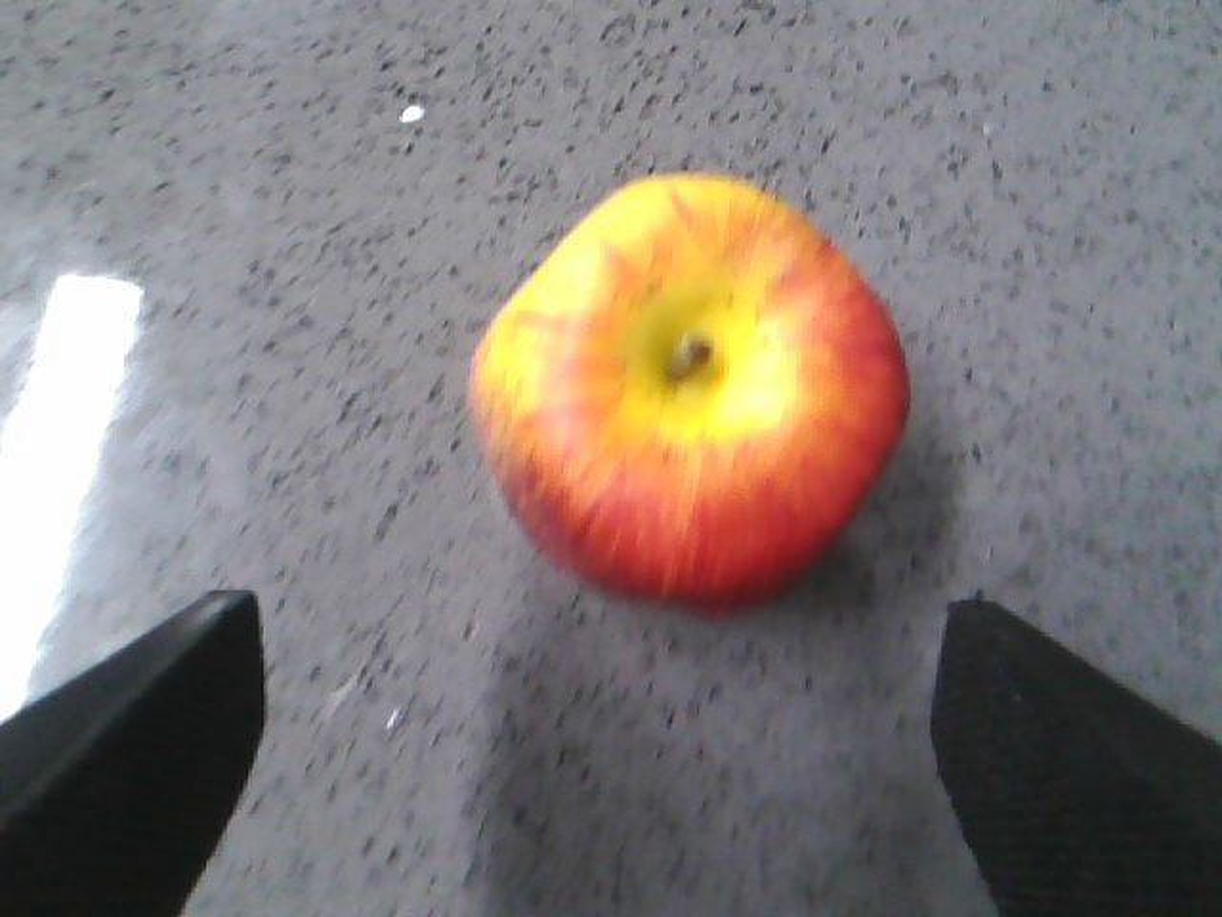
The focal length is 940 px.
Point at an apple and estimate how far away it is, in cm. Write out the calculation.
Location: (690, 386)
Endpoints: (545, 553), (836, 244)
Size in the image = √((836 − 545)² + (553 − 244)²) = 424 px
Physical size ≈ 6.9 cm
Distance = focal length × physical size / size in the image = 940 × 6.9 / 424 = 15.3 cm
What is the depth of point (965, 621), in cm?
10.6
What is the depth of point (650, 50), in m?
0.233
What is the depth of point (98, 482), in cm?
19.6
